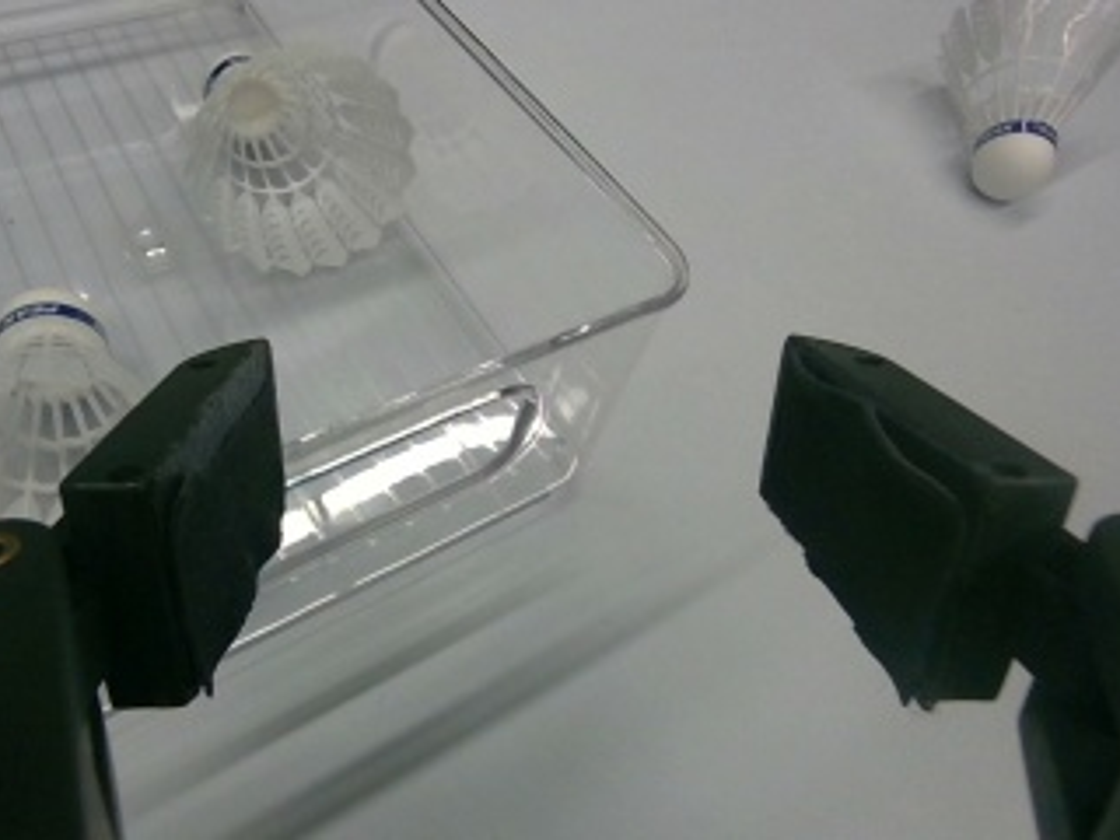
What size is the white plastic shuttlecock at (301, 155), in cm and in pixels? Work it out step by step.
Physical size ≈ 6.4 cm
Edge pixels: (291, 270), (311, 51)
Size in the image = √((311 − 291)² + (270 − 51)²) = 220 px
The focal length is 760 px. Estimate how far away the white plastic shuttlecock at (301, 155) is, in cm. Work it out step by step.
Depth = focal length × physical size / size in the image = 760 × 6.4 / 220 = 22.1 cm
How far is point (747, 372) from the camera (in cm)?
23.5
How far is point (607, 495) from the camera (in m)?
0.205
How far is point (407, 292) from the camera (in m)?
0.235
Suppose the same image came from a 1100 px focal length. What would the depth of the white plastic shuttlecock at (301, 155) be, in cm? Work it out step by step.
Depth = focal length × physical size / size in the image = 1100 × 6.4 / 220 = 32.0 cm
